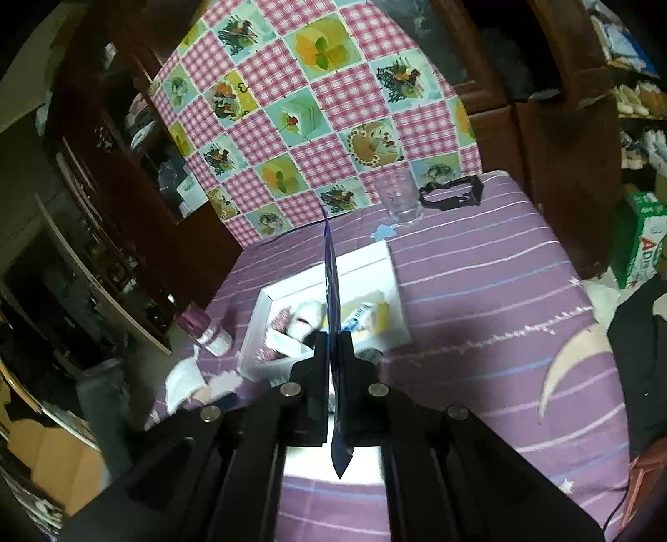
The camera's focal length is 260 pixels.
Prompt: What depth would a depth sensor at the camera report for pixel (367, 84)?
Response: It's 389 mm away.

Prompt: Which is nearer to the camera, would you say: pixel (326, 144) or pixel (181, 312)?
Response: Pretty sure it's pixel (181, 312).

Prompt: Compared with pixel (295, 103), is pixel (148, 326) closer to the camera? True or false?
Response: false

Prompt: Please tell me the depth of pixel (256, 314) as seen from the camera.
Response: I'd say 469 mm.

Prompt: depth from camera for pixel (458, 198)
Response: 443 mm.

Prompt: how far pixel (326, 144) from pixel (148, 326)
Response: Approximately 2410 mm.

